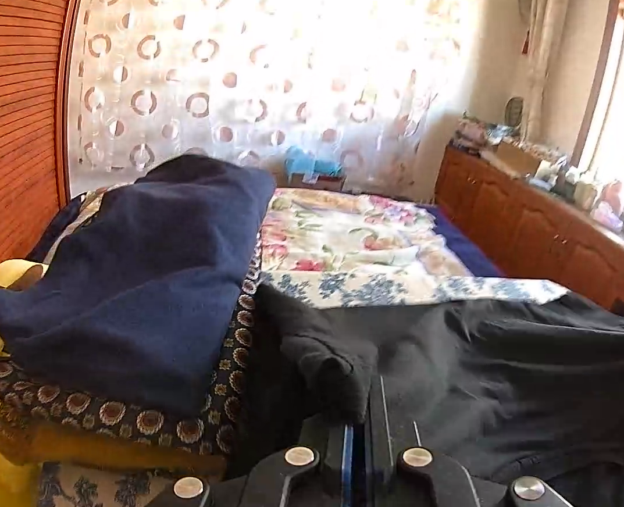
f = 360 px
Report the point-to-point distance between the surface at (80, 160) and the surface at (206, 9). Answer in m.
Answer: 1.04 m
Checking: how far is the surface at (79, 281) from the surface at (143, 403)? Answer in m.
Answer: 0.11 m
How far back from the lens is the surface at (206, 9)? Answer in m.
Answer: 1.46 m
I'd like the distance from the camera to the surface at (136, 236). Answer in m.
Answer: 0.24 m
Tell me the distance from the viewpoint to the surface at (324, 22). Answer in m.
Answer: 1.62 m
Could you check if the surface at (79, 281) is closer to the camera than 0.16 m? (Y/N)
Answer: N
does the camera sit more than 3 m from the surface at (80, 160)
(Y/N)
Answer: N
